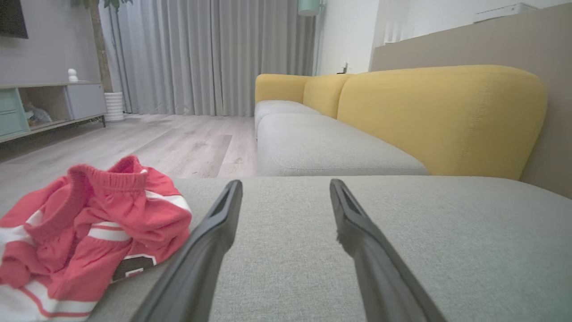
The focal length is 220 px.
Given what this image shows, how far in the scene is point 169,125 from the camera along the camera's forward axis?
2.681 metres

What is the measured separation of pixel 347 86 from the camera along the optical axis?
5.122 feet

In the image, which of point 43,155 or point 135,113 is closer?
point 43,155

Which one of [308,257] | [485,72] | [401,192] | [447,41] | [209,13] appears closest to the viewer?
[308,257]

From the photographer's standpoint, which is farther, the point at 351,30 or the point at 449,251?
the point at 351,30

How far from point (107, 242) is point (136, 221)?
0.134 ft

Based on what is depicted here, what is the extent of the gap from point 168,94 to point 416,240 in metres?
3.930

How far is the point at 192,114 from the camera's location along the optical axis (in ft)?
11.652

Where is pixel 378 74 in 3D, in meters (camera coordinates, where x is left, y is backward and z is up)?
(-0.536, -1.250, 0.560)

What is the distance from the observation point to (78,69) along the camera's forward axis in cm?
240.6

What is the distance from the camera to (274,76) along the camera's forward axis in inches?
110.47

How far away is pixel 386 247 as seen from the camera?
0.070m

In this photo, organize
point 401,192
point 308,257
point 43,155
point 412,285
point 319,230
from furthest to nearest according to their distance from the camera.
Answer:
1. point 43,155
2. point 401,192
3. point 319,230
4. point 308,257
5. point 412,285

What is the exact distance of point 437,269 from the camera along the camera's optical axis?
24.9 cm

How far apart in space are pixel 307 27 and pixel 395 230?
3.852 metres

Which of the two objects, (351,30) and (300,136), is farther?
(351,30)

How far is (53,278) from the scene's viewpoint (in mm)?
180

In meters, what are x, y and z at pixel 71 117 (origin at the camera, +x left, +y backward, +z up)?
(2.022, -1.967, 0.503)

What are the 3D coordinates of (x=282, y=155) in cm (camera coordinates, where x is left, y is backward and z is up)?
(1.3, -74.7, 5.1)

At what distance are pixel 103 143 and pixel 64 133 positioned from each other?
2.290ft

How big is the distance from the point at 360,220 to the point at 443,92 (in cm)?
90.9

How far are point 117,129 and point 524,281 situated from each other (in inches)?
120.89

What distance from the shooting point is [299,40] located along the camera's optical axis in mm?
3411
